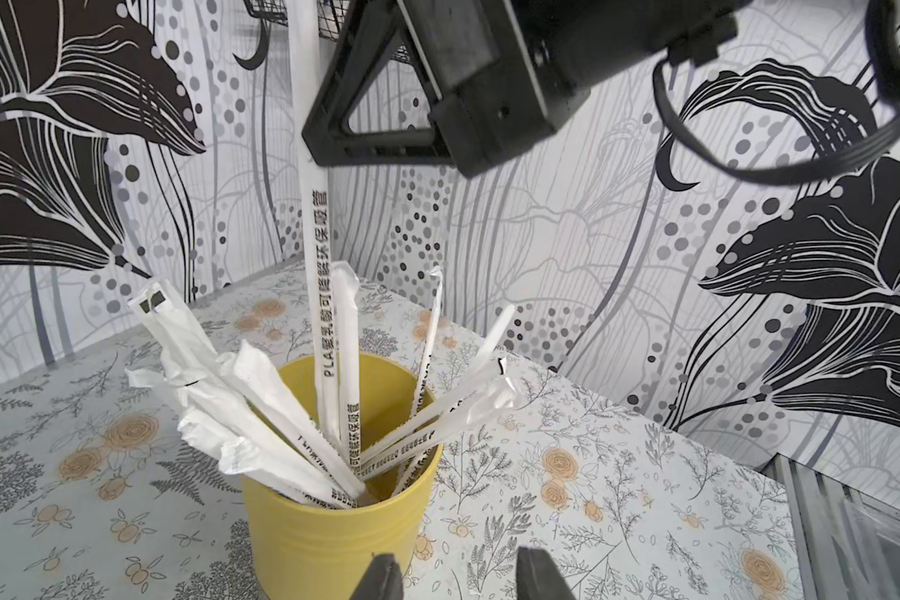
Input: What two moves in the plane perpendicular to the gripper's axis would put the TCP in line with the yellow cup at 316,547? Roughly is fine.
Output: 7 centimetres to the left, 11 centimetres down
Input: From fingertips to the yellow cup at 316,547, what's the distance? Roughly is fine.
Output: ~16 centimetres
